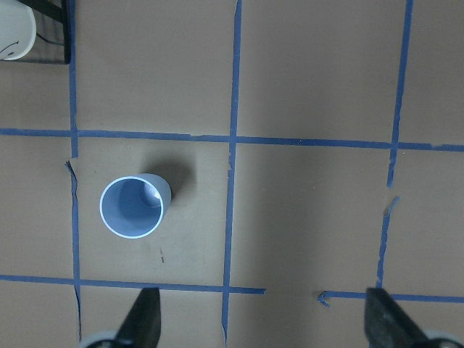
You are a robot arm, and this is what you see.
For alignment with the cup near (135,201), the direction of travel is left.
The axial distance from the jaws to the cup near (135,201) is 35.7 cm.
